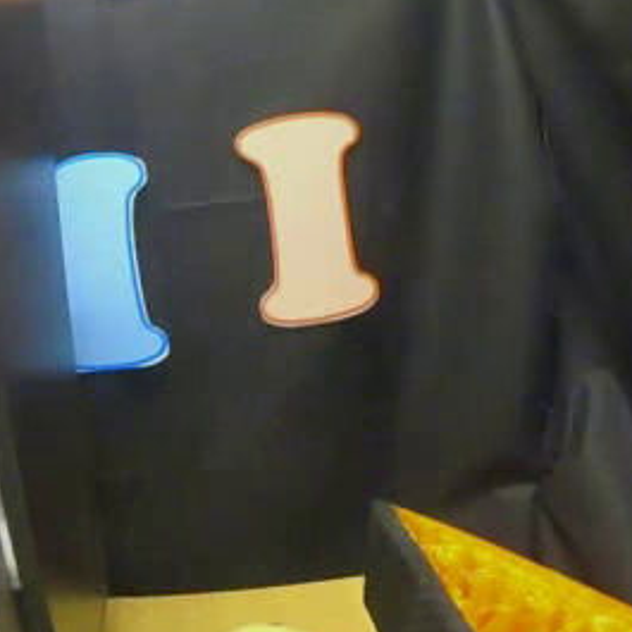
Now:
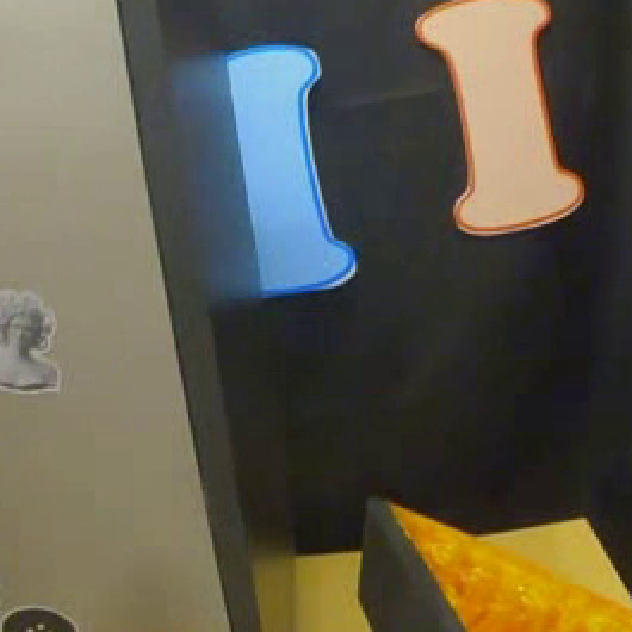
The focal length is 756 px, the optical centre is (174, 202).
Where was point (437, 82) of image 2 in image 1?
[251, 191]
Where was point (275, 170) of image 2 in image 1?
[97, 263]
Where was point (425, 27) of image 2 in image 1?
[244, 142]
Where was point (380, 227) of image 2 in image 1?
[192, 316]
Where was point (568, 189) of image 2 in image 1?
[365, 288]
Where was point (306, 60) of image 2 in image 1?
[134, 167]
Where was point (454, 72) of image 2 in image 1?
[266, 183]
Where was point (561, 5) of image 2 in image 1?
[370, 126]
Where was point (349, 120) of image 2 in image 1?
[170, 221]
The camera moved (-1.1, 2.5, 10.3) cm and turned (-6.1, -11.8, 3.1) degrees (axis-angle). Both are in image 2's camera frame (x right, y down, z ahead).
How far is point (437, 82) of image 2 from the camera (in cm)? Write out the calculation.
Same point in image 1: (251, 191)
Lens distortion: too large to triangulate
Depth ≈ 80.2 cm
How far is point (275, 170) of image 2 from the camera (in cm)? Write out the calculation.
Same point in image 1: (97, 263)
Lens distortion: too large to triangulate
Depth ≈ 76.7 cm
